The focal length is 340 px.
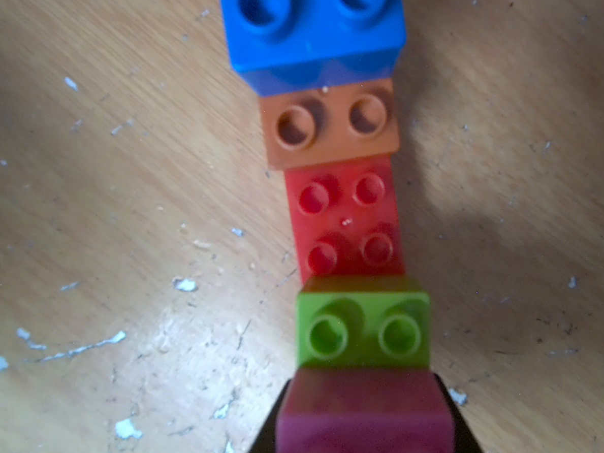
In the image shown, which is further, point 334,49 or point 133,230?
point 133,230

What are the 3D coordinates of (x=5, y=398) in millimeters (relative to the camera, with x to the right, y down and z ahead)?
(-101, 55, 139)

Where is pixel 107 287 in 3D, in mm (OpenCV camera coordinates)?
(-66, 19, 131)

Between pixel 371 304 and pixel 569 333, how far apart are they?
0.094 metres

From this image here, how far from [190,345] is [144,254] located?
0.111ft

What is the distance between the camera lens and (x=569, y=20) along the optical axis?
0.104 meters

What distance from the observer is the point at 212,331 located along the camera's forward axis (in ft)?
0.424

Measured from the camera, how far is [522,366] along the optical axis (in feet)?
0.390

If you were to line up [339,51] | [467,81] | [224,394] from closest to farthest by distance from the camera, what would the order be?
[339,51] < [467,81] < [224,394]

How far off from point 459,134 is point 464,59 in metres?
0.024

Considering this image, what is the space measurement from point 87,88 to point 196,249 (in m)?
0.062

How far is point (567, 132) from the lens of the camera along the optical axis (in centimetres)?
10.8

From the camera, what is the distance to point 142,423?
0.445 feet

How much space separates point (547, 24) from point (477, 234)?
0.074m

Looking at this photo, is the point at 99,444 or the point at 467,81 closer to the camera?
the point at 467,81

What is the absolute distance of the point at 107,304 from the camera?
132 mm

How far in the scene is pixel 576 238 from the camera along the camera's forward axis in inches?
4.40

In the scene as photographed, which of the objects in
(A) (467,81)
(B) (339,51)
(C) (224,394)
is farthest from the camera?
(C) (224,394)

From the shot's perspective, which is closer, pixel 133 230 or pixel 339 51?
pixel 339 51

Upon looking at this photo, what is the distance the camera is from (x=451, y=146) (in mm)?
113

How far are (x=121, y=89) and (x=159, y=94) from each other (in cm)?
1.3

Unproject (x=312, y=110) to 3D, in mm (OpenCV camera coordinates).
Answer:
(3, -27, 82)

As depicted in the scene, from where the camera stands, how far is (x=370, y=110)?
8.1 cm
